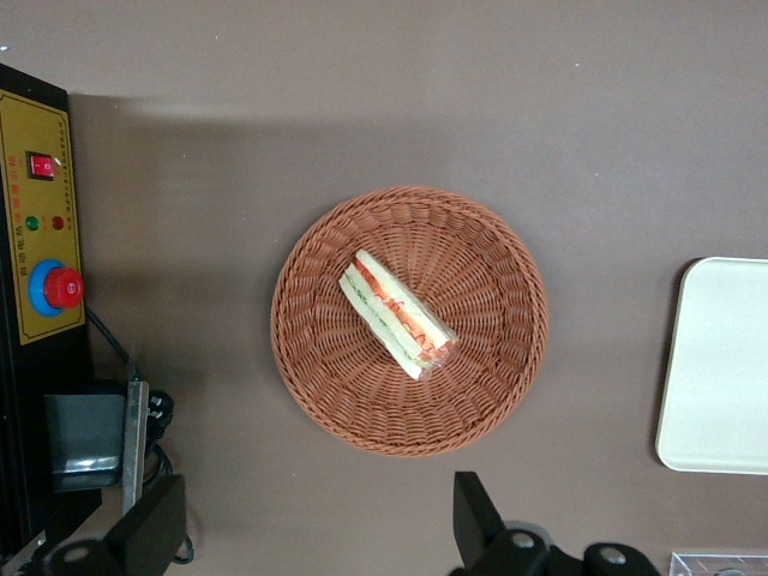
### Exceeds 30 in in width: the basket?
No.

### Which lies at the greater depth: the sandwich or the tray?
The tray.

